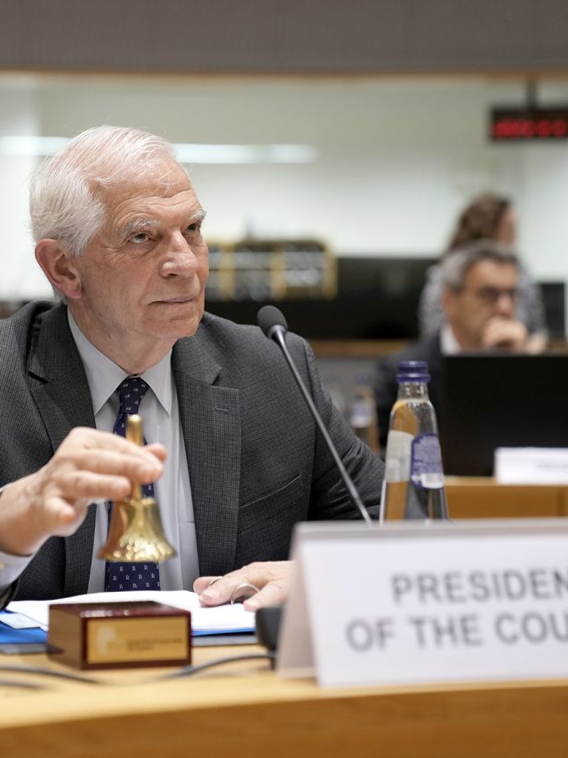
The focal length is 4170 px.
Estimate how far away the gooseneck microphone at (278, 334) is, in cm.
455.7
